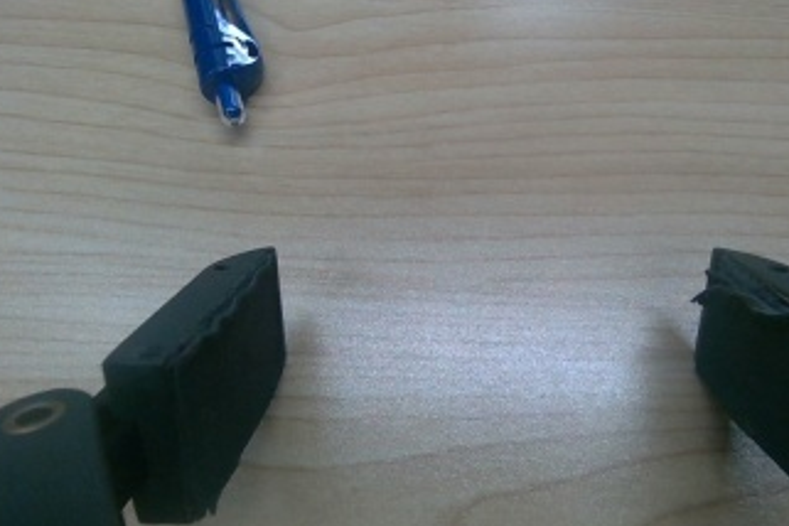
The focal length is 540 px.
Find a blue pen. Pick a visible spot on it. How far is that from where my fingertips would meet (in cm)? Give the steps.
Where the fingertips would meet: pixel (486, 278), depth ≈ 11.2 cm
Blue pen: pixel (229, 62), depth ≈ 13.0 cm
Forward = object depth - fingertip depth = 13.0 - 11.2 = 1.8 cm
Right of the fingertips ≈ -6.1 cm
Down from the fingertips ≈ -5.2 cm
Total distance = √(forward² + right² + down²) = √(1.8² + (-6.1)² + (-5.2)²) = 8.2 cm
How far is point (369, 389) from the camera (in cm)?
10.1
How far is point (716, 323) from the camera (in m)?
0.083
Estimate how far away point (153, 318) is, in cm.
6.6
